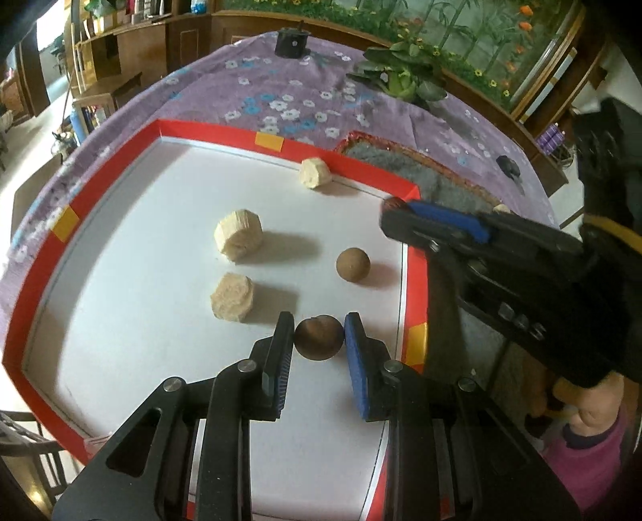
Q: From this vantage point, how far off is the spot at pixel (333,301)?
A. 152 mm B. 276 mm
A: A. 152 mm
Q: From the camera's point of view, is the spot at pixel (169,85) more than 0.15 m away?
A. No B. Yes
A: B. Yes
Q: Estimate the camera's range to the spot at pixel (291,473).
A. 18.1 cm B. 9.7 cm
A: B. 9.7 cm
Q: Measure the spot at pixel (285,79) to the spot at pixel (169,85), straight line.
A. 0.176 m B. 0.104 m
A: A. 0.176 m
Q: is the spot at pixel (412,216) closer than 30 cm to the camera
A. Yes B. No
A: A. Yes
